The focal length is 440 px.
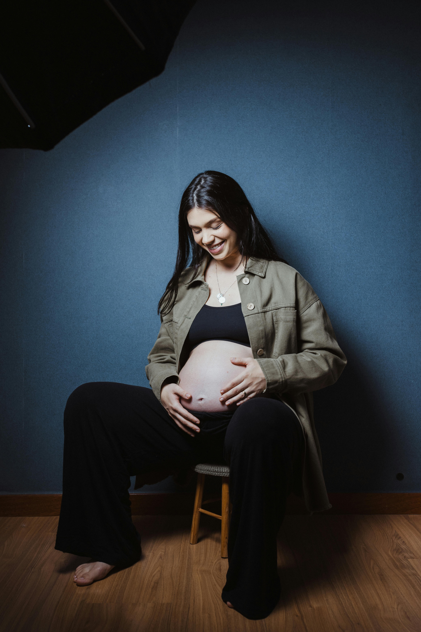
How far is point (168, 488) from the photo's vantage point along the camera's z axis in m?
2.11

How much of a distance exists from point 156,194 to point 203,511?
1403 millimetres

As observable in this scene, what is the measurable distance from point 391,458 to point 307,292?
39.9 inches

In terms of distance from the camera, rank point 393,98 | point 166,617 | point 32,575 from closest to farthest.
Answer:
point 166,617
point 32,575
point 393,98

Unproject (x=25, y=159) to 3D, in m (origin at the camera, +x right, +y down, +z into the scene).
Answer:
(-0.87, -0.74, 2.06)

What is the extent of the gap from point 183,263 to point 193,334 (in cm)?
35

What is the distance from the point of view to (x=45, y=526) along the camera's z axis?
198cm

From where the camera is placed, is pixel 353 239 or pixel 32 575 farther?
pixel 353 239

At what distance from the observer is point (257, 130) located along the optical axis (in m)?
2.04

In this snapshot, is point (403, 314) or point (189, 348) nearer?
point (189, 348)

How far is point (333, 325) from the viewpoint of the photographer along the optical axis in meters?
2.08

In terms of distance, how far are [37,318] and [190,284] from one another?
0.80 m

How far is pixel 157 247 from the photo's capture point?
6.81 ft

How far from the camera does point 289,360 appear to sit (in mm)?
1514

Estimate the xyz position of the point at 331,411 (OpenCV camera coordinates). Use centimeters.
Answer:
(58, 46, 209)

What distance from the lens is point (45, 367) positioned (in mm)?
2104

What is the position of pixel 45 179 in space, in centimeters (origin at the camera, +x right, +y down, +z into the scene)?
(-78, -64, 206)

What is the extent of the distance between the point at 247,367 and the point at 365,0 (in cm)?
182

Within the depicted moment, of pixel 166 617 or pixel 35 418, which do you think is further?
pixel 35 418

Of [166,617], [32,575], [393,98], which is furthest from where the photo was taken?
[393,98]

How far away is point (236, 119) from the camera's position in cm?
204

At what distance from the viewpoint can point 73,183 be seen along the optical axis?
6.79 feet

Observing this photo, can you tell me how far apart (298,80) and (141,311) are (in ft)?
4.27
